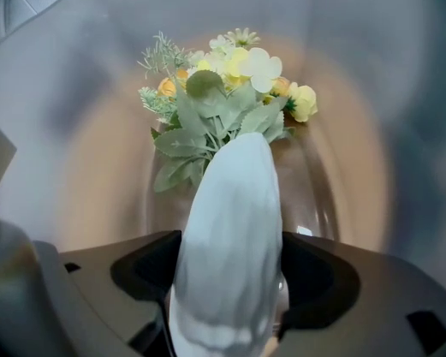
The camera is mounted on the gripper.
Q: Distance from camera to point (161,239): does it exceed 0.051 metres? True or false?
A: true
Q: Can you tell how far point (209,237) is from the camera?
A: 0.070 metres
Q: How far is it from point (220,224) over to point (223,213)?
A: 0.007 metres
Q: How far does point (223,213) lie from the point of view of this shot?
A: 0.073 metres
